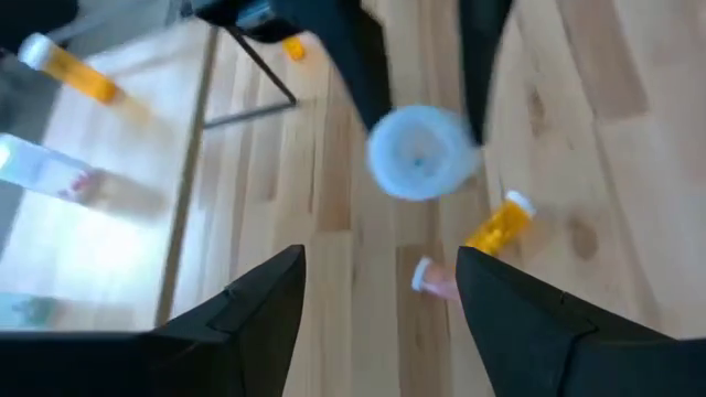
camera-to-pixel column 157, row 85 minus camera-to-pixel column 30, row 312, in cm? Reply in plain English.
Answer: Along the optical axis, pixel column 157, row 85 lies beyond pixel column 30, row 312 by 5.2 centimetres.
How far does the camera sit from pixel column 406, row 42, in cm? Reply in plain English.
Answer: From where the picture was taken, pixel column 406, row 42 is about 40.6 centimetres away.
Tell me how much more distant pixel column 271, row 50 is than pixel column 386, row 324. (in cm) Reply in plain English.
Answer: In this image, pixel column 271, row 50 is behind pixel column 386, row 324 by roughly 17.8 centimetres.
